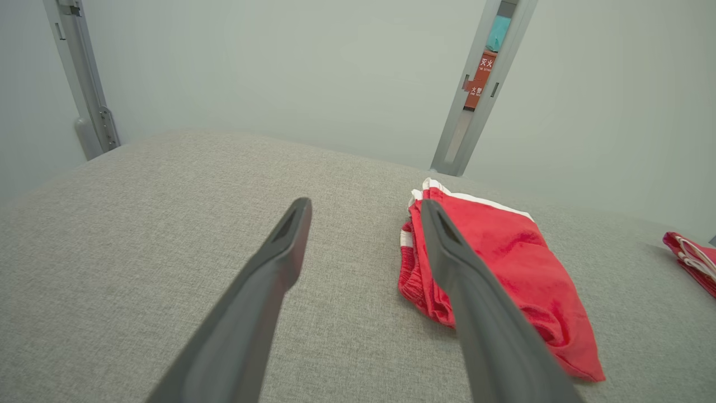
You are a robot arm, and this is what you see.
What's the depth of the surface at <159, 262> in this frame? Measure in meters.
Close to 0.226 m.
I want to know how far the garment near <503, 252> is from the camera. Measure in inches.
10.0 in, roughly.
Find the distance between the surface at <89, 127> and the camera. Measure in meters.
The depth is 0.682 m.
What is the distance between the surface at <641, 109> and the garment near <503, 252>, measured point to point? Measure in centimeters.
Somewhere around 72.4 cm.
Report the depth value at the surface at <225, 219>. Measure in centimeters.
I'd estimate 27.8 cm.
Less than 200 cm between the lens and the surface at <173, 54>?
yes
